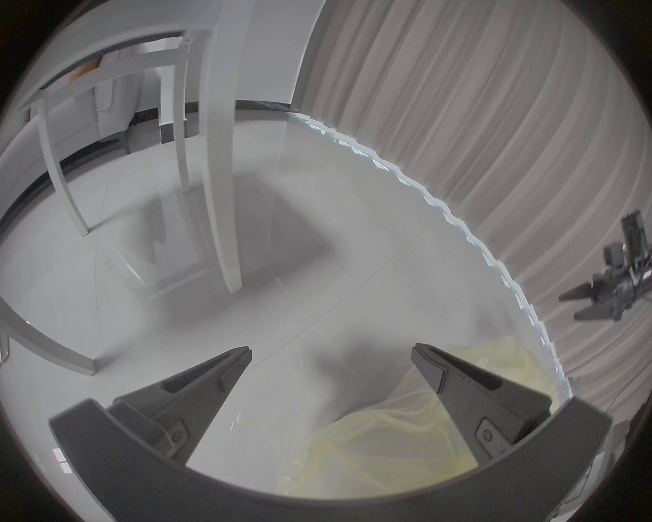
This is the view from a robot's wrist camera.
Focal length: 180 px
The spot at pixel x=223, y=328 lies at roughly 10.4 inches from the camera.
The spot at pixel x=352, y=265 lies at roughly 17.5 inches from the camera.
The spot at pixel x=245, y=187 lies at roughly 19.9 inches from the camera.
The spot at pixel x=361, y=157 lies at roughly 43.2 inches from the camera.
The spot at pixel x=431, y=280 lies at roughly 20.4 inches from the camera.
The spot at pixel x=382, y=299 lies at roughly 16.1 inches from the camera.
